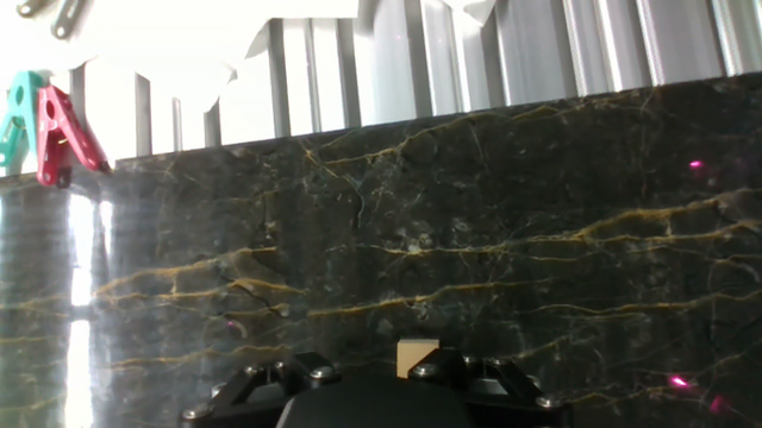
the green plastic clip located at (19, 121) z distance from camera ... 31 centimeters.
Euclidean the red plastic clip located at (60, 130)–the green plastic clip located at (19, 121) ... 3 centimeters.
